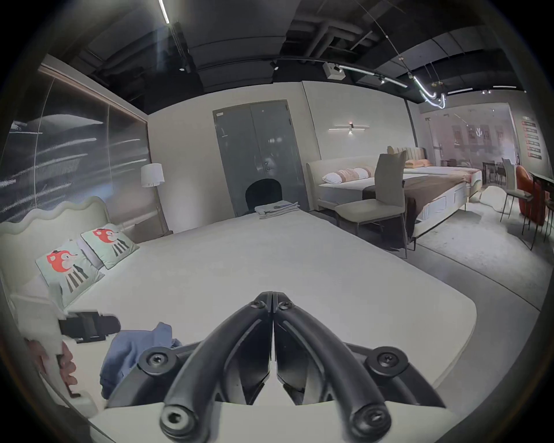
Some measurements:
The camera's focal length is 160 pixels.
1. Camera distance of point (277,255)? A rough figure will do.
2 ft
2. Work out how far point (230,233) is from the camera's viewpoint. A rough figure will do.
3 ft
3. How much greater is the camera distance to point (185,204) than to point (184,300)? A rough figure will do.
8 ft
